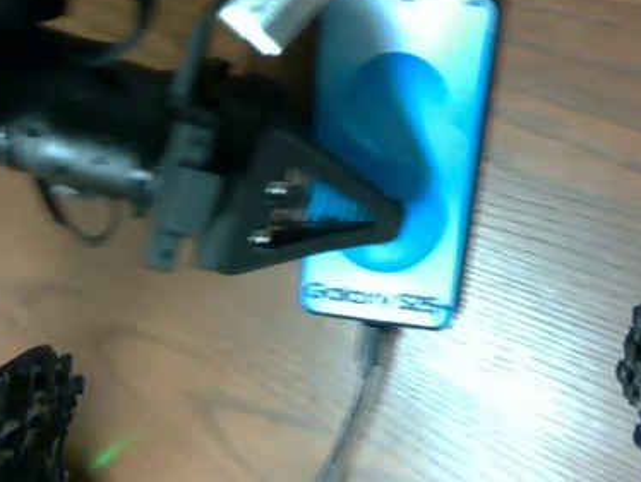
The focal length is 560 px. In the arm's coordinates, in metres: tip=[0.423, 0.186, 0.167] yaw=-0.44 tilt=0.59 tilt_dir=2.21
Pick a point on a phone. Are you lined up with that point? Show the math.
Phone: at (407, 38)
Spot straight below the gripper: (529, 196)
Error right in the image: about -0.052 m
Error up in the image: about 0.067 m
Image right, in the arm's axes = (cos(yaw), sin(yaw)) = (cos(-0.44), sin(-0.44)) = (0.905, -0.426)
Image up, in the arm's axes = (-sin(yaw), cos(yaw)) = (0.426, 0.905)
Move = error right * image right + error up * image up = -0.052 * (0.905, -0.426) + 0.067 * (0.426, 0.905) = (-0.019, 0.083) m
Target = tip + move = (0.423, 0.186) + (-0.019, 0.083) = (0.404, 0.269) m
Length of the move = sqrt((-0.019)^2 + 0.083^2) = 0.085 m
Lined up (within 0.02 m)? 0.085 >= 0.02, so no
